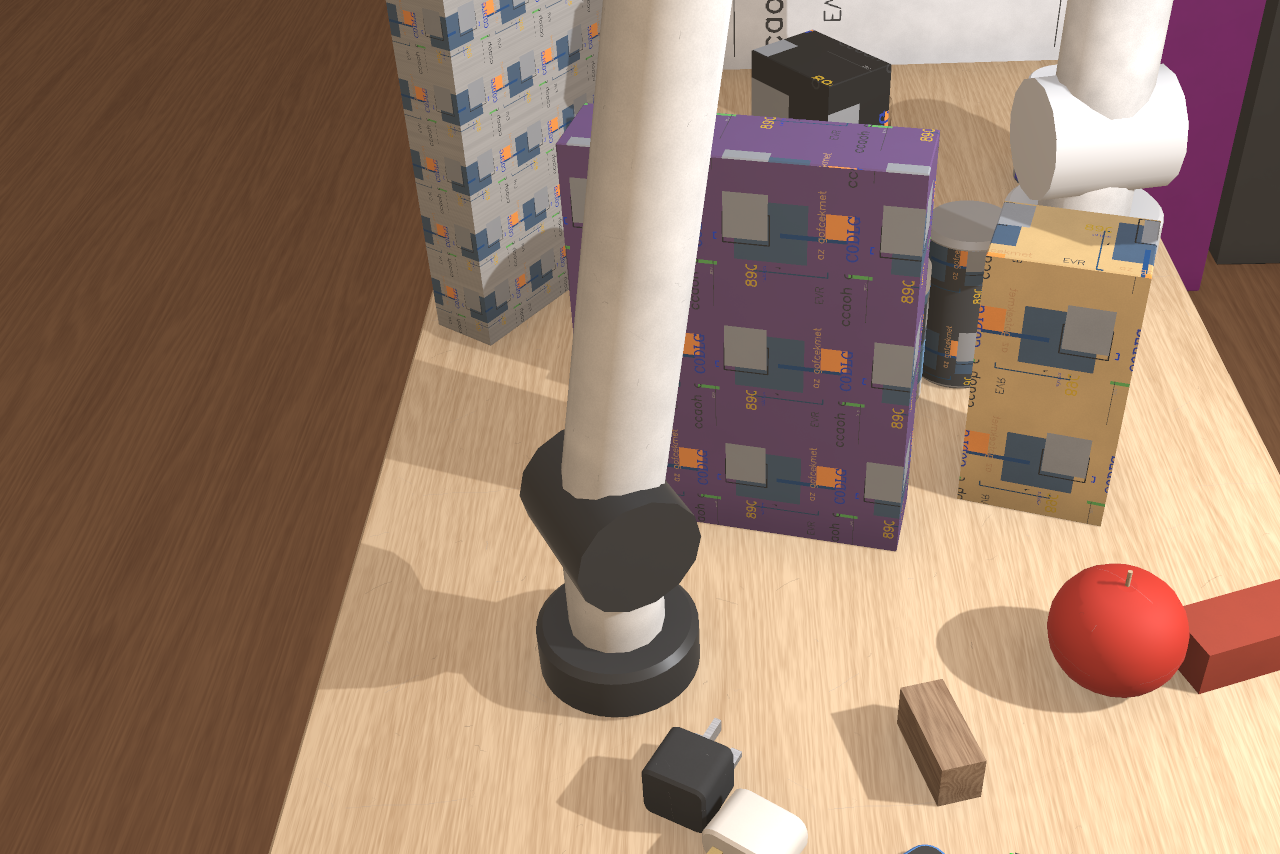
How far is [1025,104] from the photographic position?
1103mm

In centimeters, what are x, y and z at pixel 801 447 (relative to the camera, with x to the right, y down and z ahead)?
(9.8, 1.2, 84.9)

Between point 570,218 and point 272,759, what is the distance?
1.174 metres

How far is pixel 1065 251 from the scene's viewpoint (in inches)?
31.53

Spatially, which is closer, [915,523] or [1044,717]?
[1044,717]

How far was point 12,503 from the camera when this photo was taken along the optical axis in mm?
2176

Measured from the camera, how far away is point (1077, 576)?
773mm

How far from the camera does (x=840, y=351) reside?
0.799 meters

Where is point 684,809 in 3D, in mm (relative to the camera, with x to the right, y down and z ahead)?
(23, 196, 713)

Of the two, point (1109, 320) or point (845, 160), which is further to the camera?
point (1109, 320)

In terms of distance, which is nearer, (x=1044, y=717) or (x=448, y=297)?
(x=1044, y=717)

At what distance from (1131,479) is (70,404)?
195.0 cm

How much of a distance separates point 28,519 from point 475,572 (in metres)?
1.512

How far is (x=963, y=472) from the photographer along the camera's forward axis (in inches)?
35.49

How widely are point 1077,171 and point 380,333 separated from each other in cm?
164.7

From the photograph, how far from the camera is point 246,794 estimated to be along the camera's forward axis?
1.709m

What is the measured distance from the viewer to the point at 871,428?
0.826 meters
